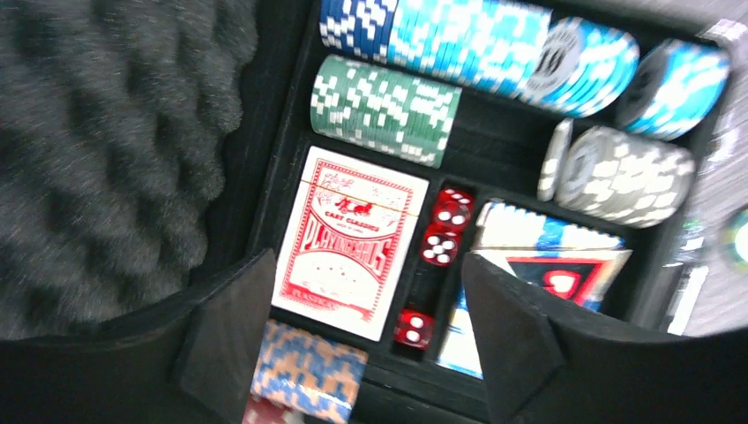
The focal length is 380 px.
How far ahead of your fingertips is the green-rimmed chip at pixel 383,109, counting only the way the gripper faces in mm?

about 67 millimetres

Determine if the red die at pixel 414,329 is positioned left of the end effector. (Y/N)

N

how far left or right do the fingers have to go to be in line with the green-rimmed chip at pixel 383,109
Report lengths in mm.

right 8 millimetres

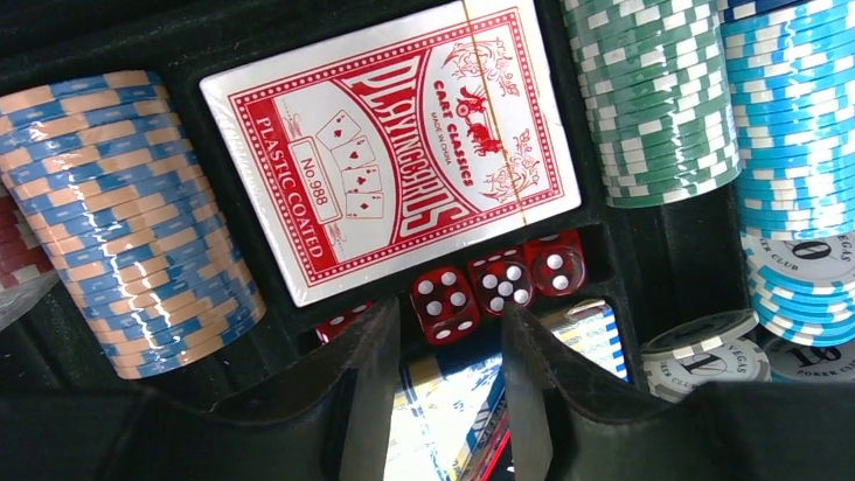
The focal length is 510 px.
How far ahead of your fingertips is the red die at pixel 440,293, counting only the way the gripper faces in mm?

about 7 millimetres

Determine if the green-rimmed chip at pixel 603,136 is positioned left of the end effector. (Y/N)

N

